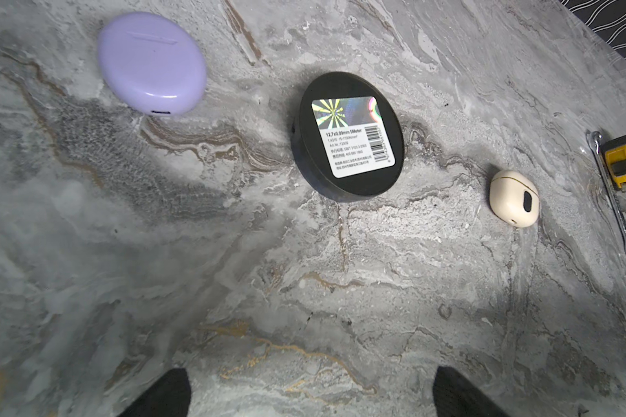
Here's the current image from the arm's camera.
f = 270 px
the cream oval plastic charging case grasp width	4.8 cm
